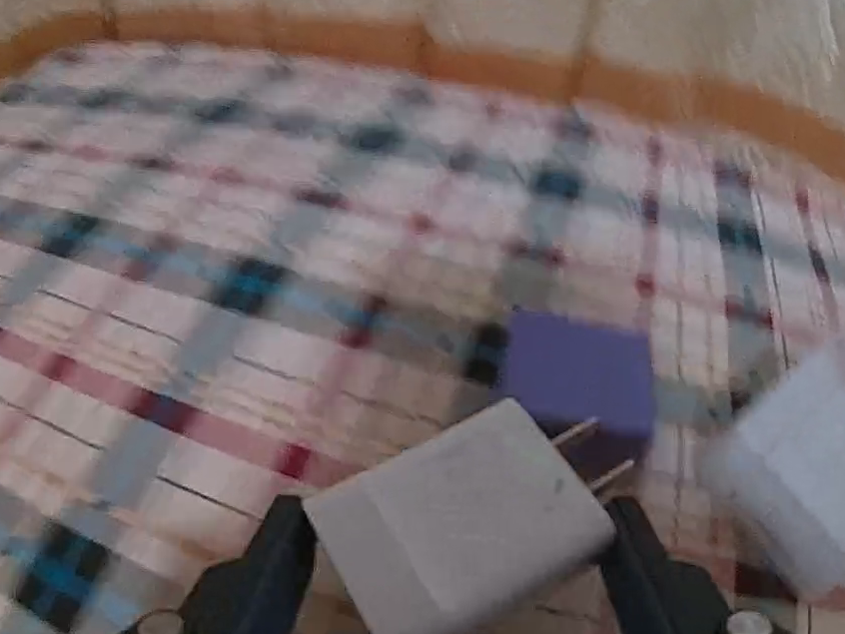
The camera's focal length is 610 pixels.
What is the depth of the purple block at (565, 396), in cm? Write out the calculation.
Physical size ~ 4.0 cm
Edge pixels: (497, 384), (655, 414)
Size in the image = sqrt((655 - 497)**2 + (414 - 384)**2) = 161 px
Distance from the camera = focal length * physical size / size in the image = 610 * 4.0 / 161 = 15.2 cm
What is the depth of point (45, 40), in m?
0.327
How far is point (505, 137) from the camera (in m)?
0.278
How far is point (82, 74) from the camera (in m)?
0.307
